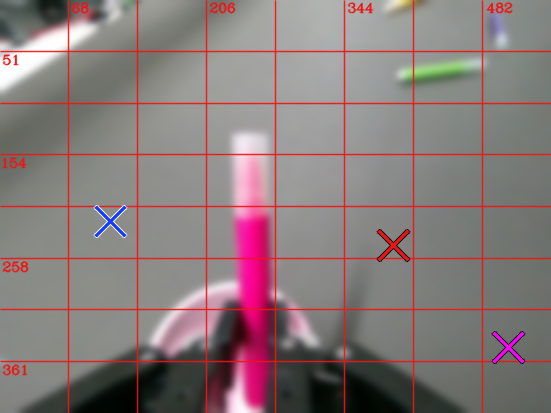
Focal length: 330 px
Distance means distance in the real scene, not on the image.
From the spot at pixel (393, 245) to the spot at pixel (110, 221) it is 29.6 cm.
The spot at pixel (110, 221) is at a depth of 36.0 cm.
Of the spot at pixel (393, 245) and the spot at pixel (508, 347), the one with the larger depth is the spot at pixel (393, 245).
